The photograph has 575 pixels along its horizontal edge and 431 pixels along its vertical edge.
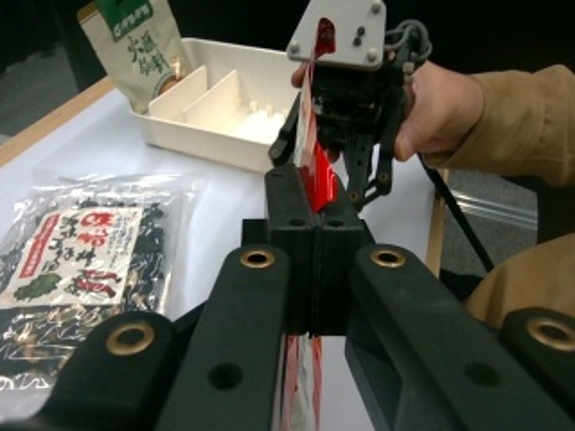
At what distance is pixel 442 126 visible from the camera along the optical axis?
0.29 m

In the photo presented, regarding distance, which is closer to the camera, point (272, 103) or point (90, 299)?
point (90, 299)

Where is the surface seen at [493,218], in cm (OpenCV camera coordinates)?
(73.1, 1.0, 141.1)

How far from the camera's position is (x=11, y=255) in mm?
340

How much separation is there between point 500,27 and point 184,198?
1.965 feet

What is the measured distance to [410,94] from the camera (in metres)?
0.27

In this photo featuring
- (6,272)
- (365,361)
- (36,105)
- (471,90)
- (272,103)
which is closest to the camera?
(365,361)

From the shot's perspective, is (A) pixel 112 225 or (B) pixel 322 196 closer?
(B) pixel 322 196

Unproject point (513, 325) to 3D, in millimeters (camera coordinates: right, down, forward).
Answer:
(35, 17, 62)

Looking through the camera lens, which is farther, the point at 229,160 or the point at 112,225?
the point at 229,160

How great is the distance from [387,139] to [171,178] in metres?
0.27

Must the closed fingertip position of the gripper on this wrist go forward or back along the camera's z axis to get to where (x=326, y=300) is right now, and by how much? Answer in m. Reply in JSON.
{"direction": "back", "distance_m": 0.017}

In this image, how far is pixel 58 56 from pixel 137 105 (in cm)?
244.0

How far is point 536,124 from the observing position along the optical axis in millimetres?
311

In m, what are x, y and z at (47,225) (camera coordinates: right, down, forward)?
(-0.233, 0.010, 0.368)

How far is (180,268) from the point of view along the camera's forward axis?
0.36 metres

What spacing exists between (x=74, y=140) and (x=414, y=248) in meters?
0.45

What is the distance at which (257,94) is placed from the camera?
0.54 metres

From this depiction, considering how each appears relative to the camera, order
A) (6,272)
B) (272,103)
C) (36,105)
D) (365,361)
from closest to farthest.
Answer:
(365,361) < (6,272) < (272,103) < (36,105)

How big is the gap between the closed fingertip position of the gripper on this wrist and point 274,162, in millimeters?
169

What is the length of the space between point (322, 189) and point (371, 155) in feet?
0.55

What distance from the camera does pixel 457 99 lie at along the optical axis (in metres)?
0.29

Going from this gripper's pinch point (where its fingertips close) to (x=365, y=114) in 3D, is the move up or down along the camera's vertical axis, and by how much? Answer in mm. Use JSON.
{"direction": "up", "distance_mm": 62}

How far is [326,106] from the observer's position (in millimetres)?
267

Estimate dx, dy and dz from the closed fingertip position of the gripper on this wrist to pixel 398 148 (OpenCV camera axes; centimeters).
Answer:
(7.3, -4.1, 15.6)

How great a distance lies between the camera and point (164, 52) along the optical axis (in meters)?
0.50

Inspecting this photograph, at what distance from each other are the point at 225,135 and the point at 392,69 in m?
0.23
